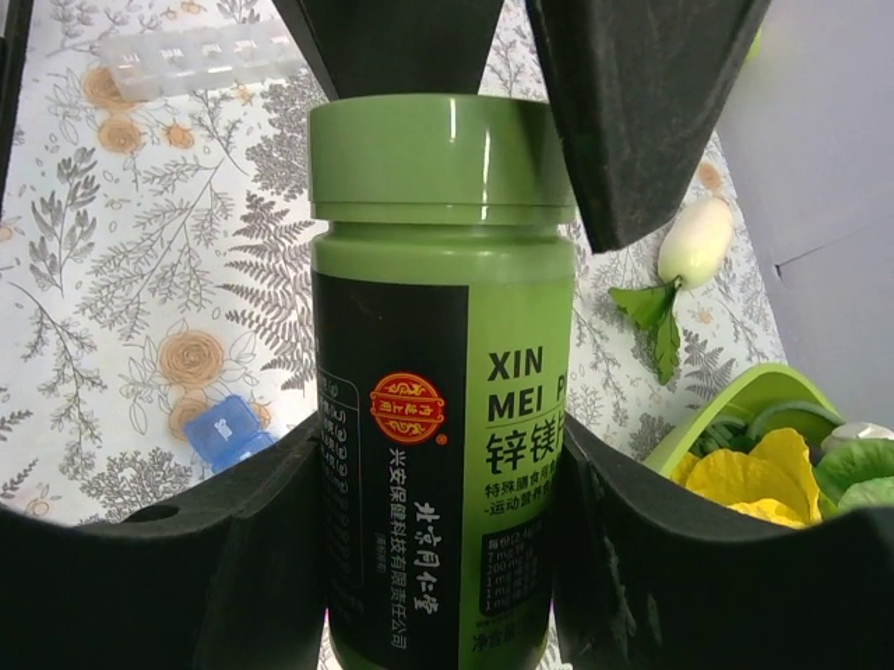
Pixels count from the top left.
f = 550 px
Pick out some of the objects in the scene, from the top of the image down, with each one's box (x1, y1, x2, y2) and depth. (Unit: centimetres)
clear plastic pill organizer: [99, 21, 305, 102], 39.5 cm
green leafy vegetable: [609, 279, 680, 385], 49.8 cm
green basket: [645, 363, 838, 477], 47.1 cm
yellow leafy vegetable: [670, 429, 821, 528], 36.3 cm
green leafy vegetable: [814, 438, 894, 505], 37.3 cm

